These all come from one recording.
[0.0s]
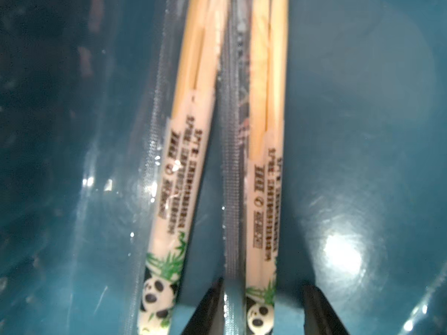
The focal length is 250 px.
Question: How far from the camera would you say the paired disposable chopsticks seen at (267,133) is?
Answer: 7 cm.

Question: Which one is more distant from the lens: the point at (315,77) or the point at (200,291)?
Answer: The point at (200,291).

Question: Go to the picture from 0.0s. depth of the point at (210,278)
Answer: 10 cm.

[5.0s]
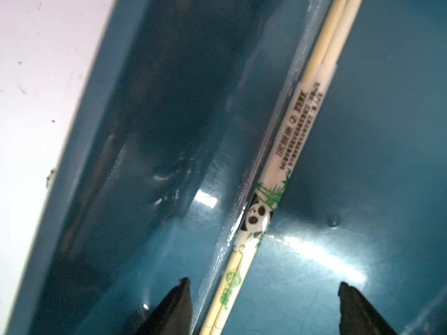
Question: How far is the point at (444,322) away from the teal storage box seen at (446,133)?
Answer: 9 cm.

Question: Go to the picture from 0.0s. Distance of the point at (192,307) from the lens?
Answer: 10 cm.

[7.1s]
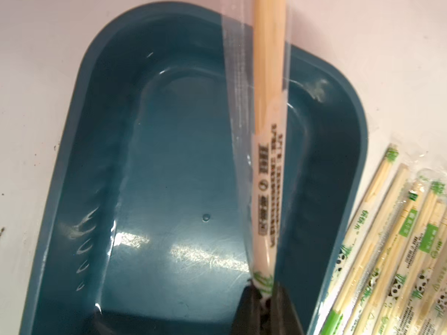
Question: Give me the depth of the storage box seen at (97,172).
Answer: 18 cm.

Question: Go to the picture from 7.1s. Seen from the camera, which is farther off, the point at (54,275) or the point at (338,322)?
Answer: The point at (338,322).

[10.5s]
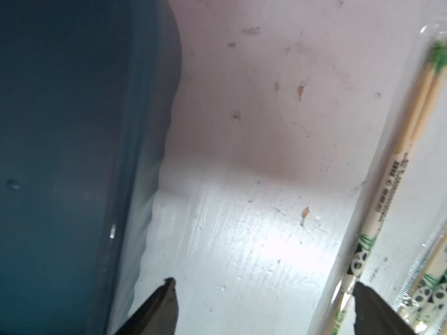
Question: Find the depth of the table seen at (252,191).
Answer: 13 cm.

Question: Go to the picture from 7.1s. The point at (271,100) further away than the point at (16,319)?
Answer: No.

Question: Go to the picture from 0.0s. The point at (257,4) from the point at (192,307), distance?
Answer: 10 cm.

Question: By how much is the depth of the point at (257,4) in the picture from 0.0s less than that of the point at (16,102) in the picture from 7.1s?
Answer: 12 cm.

